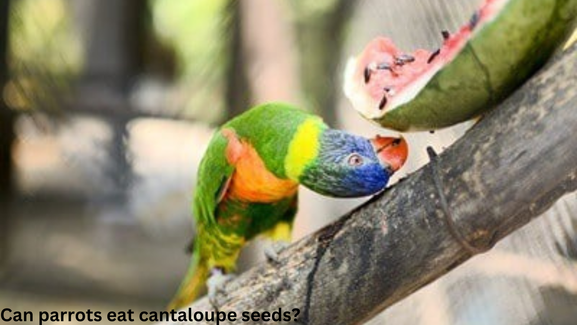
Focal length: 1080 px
From where the picture was taken, the parrot is about 24.0in away.
Taking depth into account, the surface at [433, 223] and the parrot @ [273, 180] are 5.5in apart.
The distance separating the surface at [334, 85] and the surface at [318, 78] is roughly 1.1in.
The depth at the surface at [479, 80] is 18.3in.
The surface at [318, 78] sits 31.5in from the camera.
The surface at [334, 85] is farther from the camera than the surface at [433, 223] by 11.2in.
